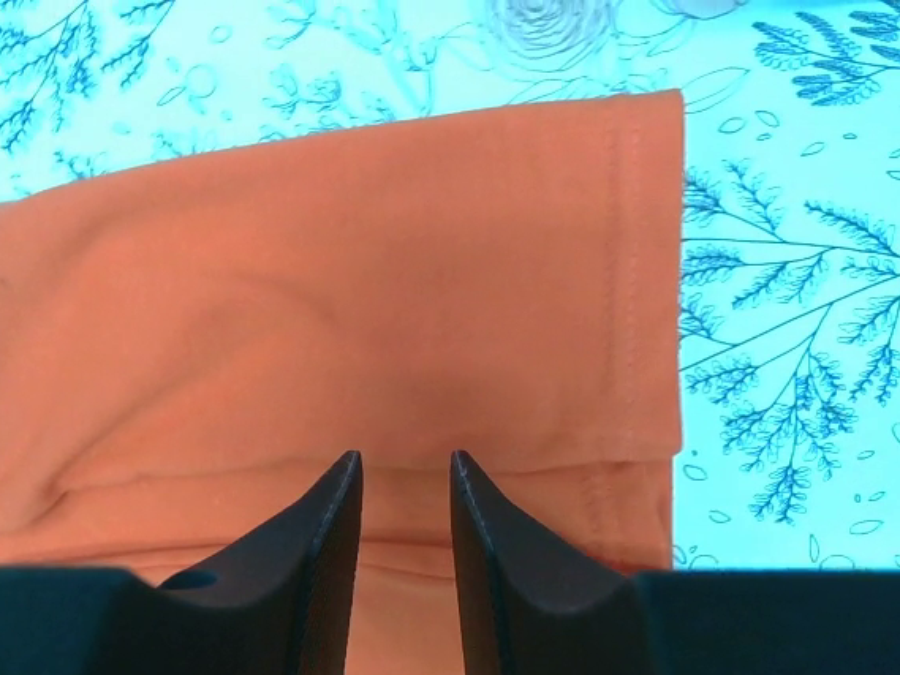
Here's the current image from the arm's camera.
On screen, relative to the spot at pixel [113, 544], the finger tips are higher.
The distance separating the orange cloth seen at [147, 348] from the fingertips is 9.3 centimeters.
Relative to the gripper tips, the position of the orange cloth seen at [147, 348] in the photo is higher.
